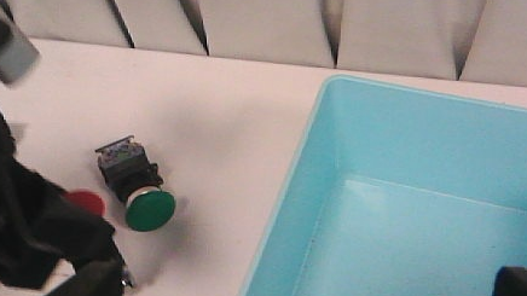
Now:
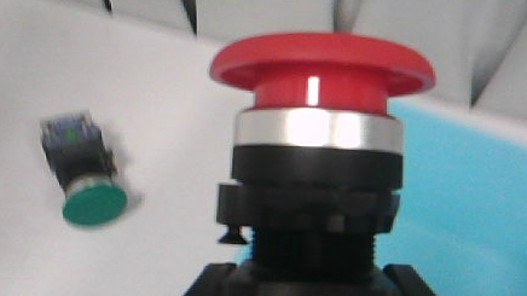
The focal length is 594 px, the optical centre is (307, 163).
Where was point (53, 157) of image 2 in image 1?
[110, 176]
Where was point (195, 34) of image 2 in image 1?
[208, 56]
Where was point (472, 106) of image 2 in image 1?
[457, 79]
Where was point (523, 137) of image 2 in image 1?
[507, 97]
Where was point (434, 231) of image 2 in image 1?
[436, 189]
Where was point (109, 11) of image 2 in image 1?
[132, 48]
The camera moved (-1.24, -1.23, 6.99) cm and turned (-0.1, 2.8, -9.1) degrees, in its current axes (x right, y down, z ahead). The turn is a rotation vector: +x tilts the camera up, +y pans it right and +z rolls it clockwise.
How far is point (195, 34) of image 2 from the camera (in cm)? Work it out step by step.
Same point in image 1: (208, 56)
Lens distortion: small
With the camera's turn undone = (208, 56) rotated by (0.1, -2.8, 9.1) degrees = (196, 37)
Disparity in y = 37 - 34 = 3 px, too small to triangulate
Estimated depth ≈ 51.5 cm
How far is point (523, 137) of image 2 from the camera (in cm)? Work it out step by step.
Same point in image 1: (507, 97)
Lens distortion: small
With the camera's turn undone = (507, 97) rotated by (0.1, -2.8, 9.1) degrees = (483, 127)
Disparity in x = 483 - 523 = -40 px
Pixels from centre = 483 - 307 = 176 px
Depth = (focal length · move right - pixels from centre · move ahead) / disparity = (594 · (-1.24) - 176 · 6.99) / (-40) = (-736.56 - 1230.24) / (-40) = -1966.8 / (-40) = 49.2 cm
